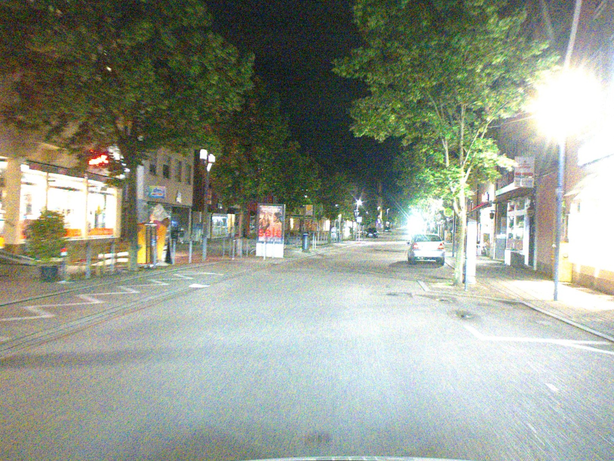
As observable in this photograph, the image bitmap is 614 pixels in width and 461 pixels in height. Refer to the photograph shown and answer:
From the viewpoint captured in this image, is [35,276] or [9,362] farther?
[35,276]

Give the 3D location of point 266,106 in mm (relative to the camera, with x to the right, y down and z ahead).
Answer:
(-1956, -5763, 30324)

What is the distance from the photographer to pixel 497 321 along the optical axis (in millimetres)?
10970

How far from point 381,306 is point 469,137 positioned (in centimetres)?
874

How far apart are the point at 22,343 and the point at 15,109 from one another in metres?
11.6

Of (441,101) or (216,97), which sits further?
(441,101)

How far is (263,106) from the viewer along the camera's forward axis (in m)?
31.1

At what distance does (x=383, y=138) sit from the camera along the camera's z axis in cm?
1693

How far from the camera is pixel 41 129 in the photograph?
1863 cm

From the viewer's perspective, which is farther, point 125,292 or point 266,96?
point 266,96

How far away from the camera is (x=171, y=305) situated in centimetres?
1199

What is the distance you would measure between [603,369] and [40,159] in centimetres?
2080

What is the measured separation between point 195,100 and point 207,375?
41.1 ft

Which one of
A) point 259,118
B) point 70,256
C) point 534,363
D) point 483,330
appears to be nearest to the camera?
point 534,363

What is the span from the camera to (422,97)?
17.5 meters

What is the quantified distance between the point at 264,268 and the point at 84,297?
474 inches

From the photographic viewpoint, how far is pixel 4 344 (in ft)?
26.3

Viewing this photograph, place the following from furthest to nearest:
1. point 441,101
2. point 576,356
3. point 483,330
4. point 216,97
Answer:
point 441,101 → point 216,97 → point 483,330 → point 576,356

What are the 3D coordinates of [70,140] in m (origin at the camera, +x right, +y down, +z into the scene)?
(-8.59, -3.13, 22.94)

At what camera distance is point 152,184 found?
120ft

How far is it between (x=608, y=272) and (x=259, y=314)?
34.2 feet

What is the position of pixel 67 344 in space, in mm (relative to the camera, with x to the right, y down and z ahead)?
(-3031, 1370, 7985)

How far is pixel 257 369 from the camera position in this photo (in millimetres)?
6979
